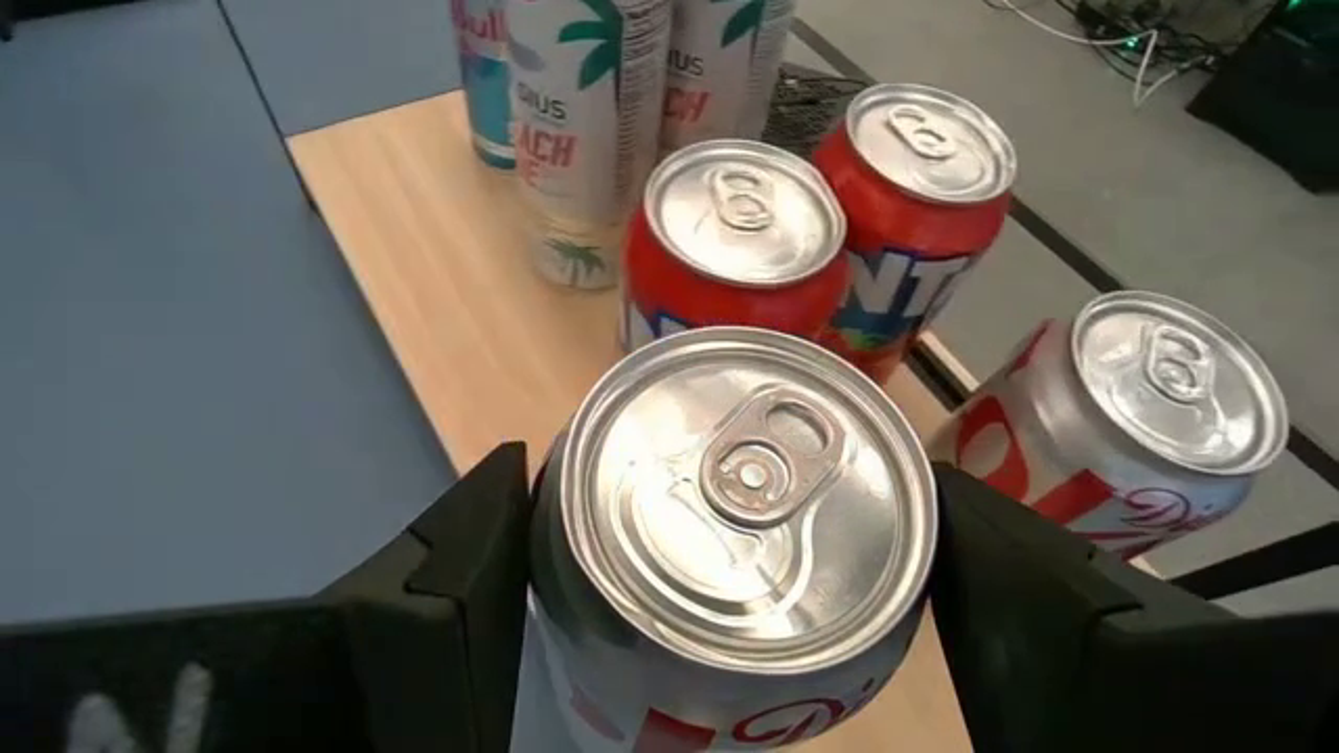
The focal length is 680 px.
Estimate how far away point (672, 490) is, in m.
0.09
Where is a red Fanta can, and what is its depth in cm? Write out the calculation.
Pixel: (733, 260)
Edges: (626, 247), (843, 237)
Size in the image = √((843 - 626)² + (247 - 237)²) = 217 px
Real size ≈ 5.9 cm
Distance = focal length × real size / size in the image = 680 × 5.9 / 217 = 18.5 cm
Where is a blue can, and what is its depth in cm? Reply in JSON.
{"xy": [490, 63], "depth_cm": 29.6}
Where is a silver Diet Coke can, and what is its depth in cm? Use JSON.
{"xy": [737, 515], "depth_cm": 8.8}
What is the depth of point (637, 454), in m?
0.09
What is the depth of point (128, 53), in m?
0.43
